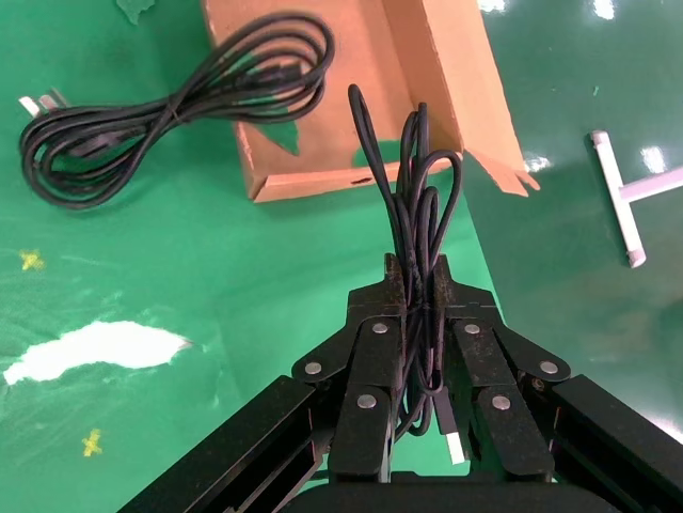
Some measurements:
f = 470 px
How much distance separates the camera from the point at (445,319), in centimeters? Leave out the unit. 12.4
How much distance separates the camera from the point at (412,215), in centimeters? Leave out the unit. 15.1
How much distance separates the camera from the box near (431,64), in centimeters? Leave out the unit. 42.0
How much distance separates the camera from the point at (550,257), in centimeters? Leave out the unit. 133.2
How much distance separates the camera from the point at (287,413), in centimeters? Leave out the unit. 8.9
